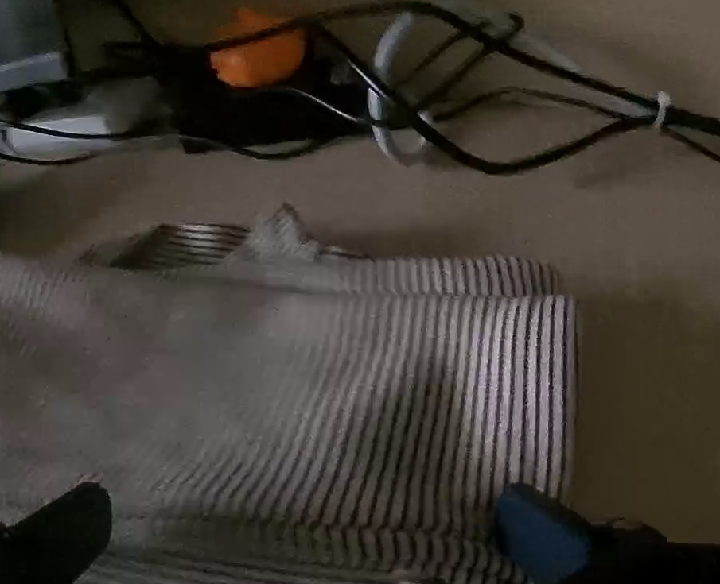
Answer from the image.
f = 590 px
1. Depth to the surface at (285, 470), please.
154 millimetres
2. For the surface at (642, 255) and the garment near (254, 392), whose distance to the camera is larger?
the surface at (642, 255)
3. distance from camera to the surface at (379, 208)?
287 millimetres
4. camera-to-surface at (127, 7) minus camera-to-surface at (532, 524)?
256 millimetres
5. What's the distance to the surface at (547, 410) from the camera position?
151 millimetres
